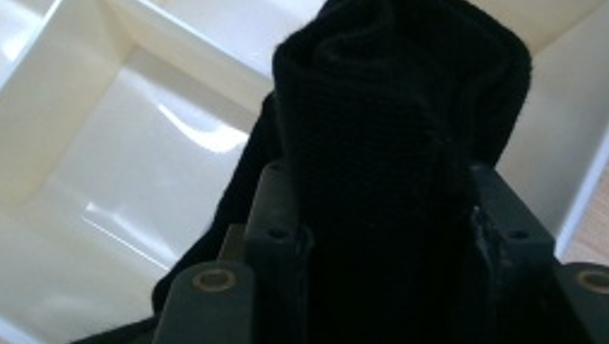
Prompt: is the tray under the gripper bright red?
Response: no, the tray is white or off-white.

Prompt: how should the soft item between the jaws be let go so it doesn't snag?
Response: lower it gently to where it should go, then open the jaws fully before backing away.

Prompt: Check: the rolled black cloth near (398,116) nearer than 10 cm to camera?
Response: yep

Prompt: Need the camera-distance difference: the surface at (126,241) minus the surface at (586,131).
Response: ~6 cm

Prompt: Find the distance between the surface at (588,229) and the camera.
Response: ~17 cm

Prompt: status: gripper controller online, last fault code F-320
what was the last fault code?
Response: it was F-320

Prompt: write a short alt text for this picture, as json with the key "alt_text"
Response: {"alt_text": "a gripper holding a bundle of fabric over a container with compartments"}

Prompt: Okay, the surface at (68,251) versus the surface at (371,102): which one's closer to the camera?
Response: the surface at (371,102)

